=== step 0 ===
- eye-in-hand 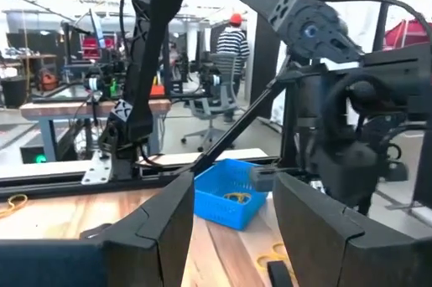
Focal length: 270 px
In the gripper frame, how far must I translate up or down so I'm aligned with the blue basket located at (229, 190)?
Jog 0.232 metres down.
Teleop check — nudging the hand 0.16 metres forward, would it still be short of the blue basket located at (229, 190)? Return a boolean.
true
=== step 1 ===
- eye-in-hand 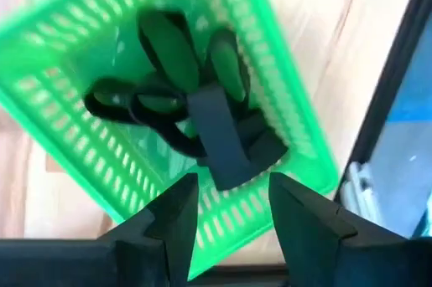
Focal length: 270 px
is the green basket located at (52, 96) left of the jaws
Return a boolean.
true
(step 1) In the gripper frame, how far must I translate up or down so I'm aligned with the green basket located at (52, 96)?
Approximately 0.030 metres up.
